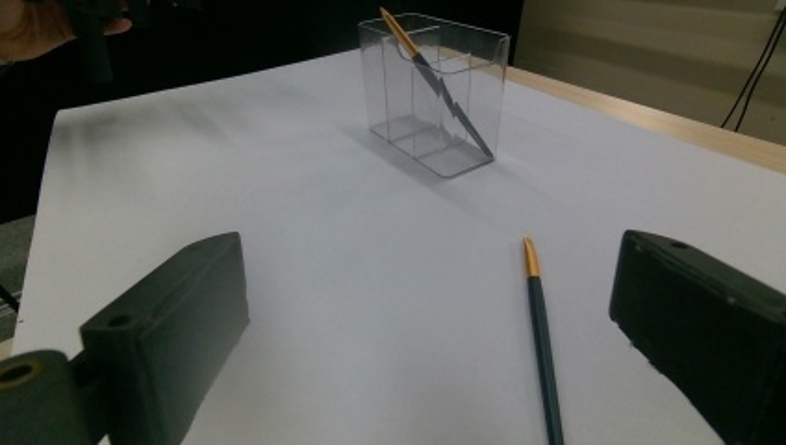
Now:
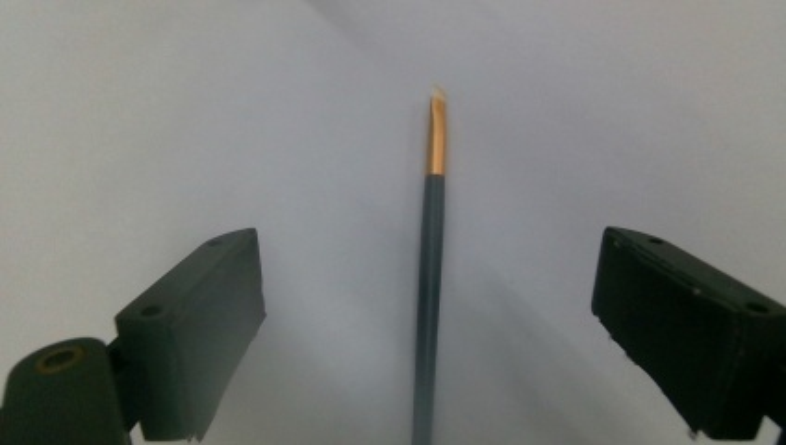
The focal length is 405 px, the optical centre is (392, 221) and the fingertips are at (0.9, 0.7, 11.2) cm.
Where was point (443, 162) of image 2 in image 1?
[538, 270]
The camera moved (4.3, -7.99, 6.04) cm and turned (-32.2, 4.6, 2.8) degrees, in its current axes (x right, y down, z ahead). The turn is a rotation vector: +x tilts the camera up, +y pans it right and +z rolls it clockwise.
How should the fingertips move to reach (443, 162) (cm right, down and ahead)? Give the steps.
Match in image 1: (538, 270)
Lens distortion: small
With the camera's turn undone = (538, 270) rotated by (32.2, -4.6, -2.8) degrees = (511, 24)
Shift in y = 24 - 162 = -138 px
Pixels from centre = 24 - 221 = -197 px
Depth = (focal length * move down - pixels from centre * move ahead) / shift = (405 * (-7.99) - (-197) * 6.04) / (-138) = (-3235.95 - (-1189.88)) / (-138) = -2046.07 / (-138) = 14.8 cm
Right of the camera = (x - centre x) * depth / focal length = (443 - 392) * 14.8 / 405 = 1.9 cm
Down from the camera = (y - centre y) * depth / focal length = (162 - 221) * 14.8 / 405 = -2.2 cm
Offset = (right, down, depth) - fingertips = (1.9, -2.2, 14.8) - (0.9, 0.7, 11.2) = (1.0, -2.9, 3.6) cm
Between the fingers? no
